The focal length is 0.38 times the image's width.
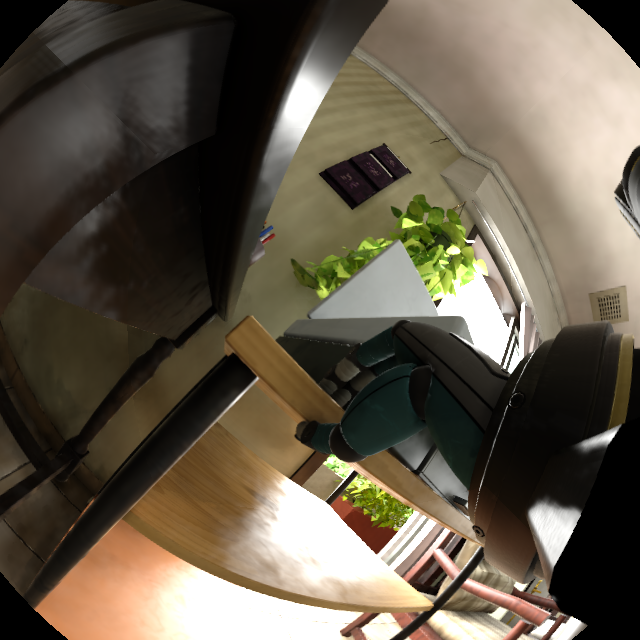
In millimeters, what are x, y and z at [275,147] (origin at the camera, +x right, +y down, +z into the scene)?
(-19, -75, 87)

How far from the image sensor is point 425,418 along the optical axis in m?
0.07

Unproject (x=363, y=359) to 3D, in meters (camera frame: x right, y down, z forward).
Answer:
(0.025, 0.023, 0.138)

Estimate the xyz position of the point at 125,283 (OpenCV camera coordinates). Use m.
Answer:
(-0.160, -0.030, 0.156)

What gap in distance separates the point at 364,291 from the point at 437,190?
1.08 meters

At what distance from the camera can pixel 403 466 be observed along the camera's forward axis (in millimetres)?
149

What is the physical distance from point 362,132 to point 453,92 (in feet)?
3.79

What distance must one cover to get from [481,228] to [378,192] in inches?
32.90

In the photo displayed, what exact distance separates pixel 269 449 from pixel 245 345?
648 millimetres

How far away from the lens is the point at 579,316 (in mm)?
1469

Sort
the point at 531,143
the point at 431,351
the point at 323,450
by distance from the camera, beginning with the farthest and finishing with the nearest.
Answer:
1. the point at 531,143
2. the point at 323,450
3. the point at 431,351

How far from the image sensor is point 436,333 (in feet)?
0.28

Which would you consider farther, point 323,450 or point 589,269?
point 589,269

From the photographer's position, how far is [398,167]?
100.3 cm

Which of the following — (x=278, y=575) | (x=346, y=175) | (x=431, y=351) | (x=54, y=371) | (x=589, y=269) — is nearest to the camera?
(x=431, y=351)

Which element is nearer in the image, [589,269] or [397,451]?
[397,451]

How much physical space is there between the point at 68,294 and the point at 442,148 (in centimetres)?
202.6

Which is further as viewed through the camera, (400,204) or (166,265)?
(400,204)

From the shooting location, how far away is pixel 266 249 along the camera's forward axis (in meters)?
0.72

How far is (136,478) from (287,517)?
1.004ft

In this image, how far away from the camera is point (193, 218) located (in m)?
0.17

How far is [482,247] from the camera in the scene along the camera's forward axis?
50.38 inches

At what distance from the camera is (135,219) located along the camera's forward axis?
11.2 centimetres
